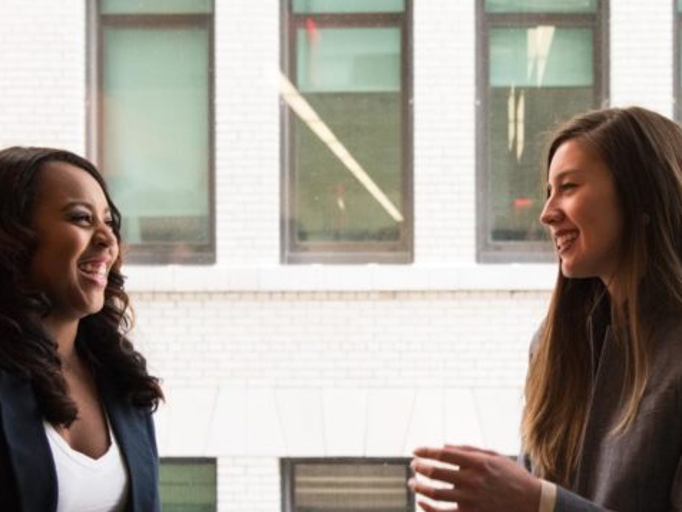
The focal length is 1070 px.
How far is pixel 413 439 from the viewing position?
229cm

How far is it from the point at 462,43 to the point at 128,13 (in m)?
0.71

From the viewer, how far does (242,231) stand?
231 centimetres

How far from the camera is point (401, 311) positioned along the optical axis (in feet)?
7.55

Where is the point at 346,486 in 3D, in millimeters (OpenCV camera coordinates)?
(11, 493, 2271)

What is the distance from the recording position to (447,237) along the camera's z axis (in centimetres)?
229

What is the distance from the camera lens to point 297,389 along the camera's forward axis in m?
2.32

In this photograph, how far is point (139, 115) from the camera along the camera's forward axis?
2.38m

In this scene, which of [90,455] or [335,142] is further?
[335,142]

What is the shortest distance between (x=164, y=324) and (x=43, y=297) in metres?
0.62

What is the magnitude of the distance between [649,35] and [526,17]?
27cm

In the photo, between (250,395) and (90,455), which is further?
(250,395)

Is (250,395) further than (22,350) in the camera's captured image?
Yes

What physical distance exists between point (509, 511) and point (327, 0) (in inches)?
51.8

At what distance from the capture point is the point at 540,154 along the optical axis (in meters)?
2.30

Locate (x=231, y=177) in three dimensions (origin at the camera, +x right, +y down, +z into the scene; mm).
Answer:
(-232, -166, 2339)

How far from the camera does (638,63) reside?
7.53 ft

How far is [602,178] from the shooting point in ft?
5.49

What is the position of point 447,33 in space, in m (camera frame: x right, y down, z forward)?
(0.23, -0.48, 2.34)

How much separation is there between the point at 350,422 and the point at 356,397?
0.05 metres

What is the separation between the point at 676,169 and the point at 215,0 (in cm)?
114
